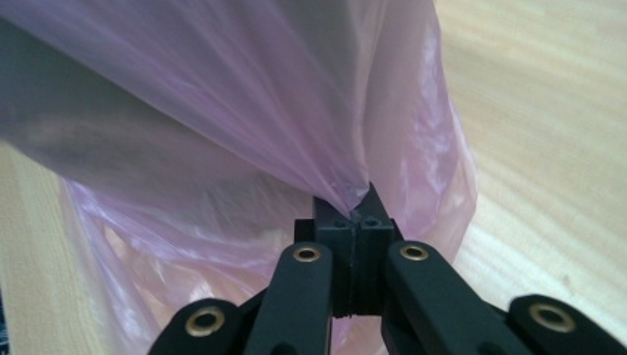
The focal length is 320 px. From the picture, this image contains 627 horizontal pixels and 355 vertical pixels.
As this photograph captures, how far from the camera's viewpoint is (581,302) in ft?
0.450

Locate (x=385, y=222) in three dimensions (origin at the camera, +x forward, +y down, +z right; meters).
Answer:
(0.081, 0.011, 0.018)

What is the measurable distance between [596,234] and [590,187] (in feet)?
0.092

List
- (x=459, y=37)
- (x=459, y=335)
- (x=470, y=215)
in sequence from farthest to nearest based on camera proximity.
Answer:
(x=459, y=37)
(x=470, y=215)
(x=459, y=335)

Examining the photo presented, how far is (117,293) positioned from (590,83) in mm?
309

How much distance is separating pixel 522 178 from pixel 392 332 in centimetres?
14.9

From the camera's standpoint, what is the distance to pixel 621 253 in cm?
14.6

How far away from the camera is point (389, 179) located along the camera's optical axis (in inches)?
6.61

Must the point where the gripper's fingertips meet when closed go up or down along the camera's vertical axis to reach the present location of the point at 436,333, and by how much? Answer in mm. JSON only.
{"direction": "down", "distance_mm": 17}

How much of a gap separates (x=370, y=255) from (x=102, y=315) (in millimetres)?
156

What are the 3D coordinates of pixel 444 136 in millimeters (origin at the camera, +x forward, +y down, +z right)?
(191, -24, 78)

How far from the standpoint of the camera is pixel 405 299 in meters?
0.061

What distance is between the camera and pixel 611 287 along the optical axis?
139 mm

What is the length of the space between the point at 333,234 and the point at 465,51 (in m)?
0.226

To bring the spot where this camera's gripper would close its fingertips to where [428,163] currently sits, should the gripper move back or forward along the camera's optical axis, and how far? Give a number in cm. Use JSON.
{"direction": "forward", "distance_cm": 7.0}

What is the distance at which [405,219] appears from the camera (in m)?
0.167

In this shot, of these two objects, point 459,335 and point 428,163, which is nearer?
point 459,335

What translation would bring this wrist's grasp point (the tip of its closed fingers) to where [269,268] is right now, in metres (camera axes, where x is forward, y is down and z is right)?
(0.044, 0.038, -0.030)

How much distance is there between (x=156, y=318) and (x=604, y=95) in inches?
11.31

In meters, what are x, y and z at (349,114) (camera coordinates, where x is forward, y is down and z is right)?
(0.094, -0.018, 0.011)

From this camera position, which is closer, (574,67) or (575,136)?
(575,136)

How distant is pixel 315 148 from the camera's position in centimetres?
9.8

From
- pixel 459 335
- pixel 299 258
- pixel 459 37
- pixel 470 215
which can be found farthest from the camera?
pixel 459 37

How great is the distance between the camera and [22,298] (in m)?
0.175

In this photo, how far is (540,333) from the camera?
0.050m

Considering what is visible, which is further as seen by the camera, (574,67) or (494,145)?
(574,67)

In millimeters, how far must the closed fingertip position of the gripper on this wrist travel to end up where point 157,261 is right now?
114
